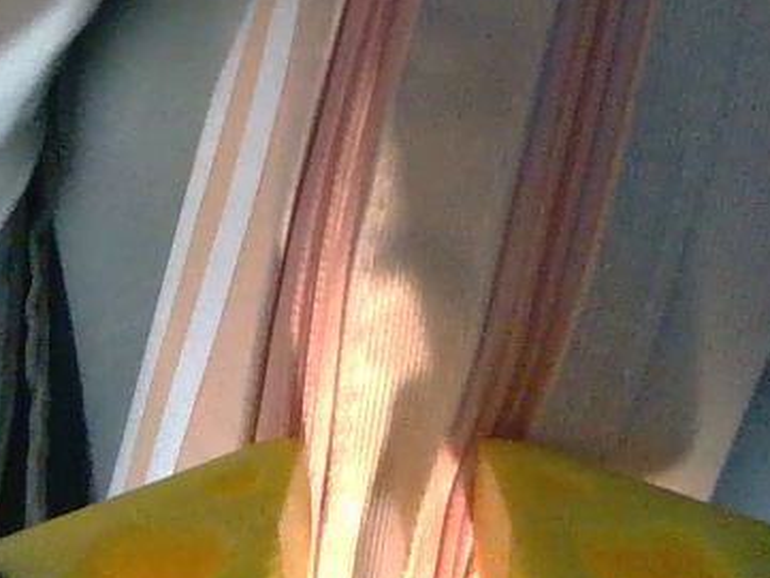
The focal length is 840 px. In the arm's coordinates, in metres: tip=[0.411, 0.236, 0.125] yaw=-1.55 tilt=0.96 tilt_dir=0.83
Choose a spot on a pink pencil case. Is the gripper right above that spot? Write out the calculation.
Pink pencil case: at (429, 269)
Spot straight below the gripper: (390, 480)
Gap right in the picture ≈ 0.010 m
Gap up in the picture ≈ 0.023 m
Picture right, in the arm's axes = (cos(yaw), sin(yaw)) = (cos(-1.55), sin(-1.55)) = (0.021, -1.000)
Picture up, in the arm's axes = (-sin(yaw), cos(yaw)) = (1.000, 0.021)
Move = gap right · picture right + gap up · picture up = 0.010 · (0.021, -1.000) + 0.023 · (1.000, 0.021) = (0.023, -0.010) m
Goal = tip + move = (0.411, 0.236) + (0.023, -0.010) = (0.434, 0.226) m
Length of the move = √(0.023² + (-0.010)²) = 0.025 m
Lined up (within 0.02 m)? 0.025 ≥ 0.02, so no
